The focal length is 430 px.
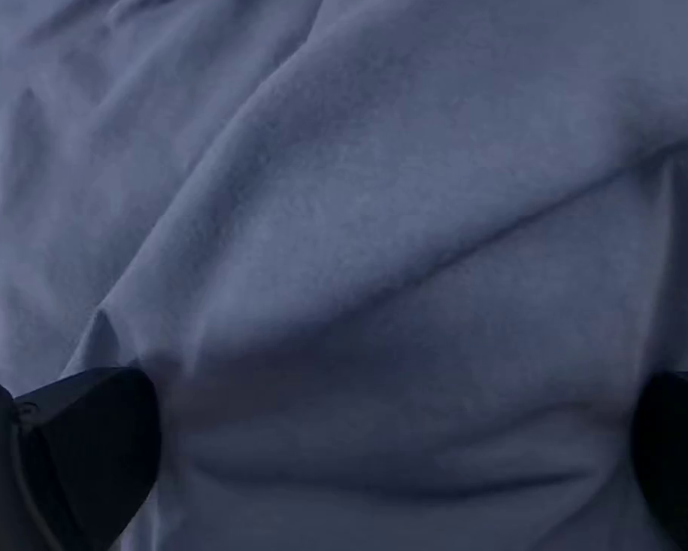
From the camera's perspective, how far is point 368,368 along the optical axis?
7.6cm

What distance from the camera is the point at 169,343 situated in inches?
3.18

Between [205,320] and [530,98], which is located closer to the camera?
[530,98]

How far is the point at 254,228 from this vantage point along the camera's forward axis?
0.071m

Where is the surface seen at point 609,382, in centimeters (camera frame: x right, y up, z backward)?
(4.8, -2.2, -6.9)

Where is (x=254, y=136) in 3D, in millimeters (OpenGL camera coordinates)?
(-15, 22, -66)

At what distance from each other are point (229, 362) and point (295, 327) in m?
0.016

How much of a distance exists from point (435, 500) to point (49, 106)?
0.137 meters

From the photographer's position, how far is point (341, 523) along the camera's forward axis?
7.9 centimetres

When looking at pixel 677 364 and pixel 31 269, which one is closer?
pixel 677 364

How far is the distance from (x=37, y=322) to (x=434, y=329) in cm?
9.9

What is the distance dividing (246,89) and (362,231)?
41 millimetres

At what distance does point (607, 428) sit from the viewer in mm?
71

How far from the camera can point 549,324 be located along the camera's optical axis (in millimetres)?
66

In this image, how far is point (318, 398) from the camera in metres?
0.078

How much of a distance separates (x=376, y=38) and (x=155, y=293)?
2.39 inches

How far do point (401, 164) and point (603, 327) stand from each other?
0.149ft

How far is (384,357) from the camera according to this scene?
75mm

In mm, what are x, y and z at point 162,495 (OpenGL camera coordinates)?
(-42, -53, -88)

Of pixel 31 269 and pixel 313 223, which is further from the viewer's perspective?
pixel 31 269

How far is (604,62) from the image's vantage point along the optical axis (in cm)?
5.3
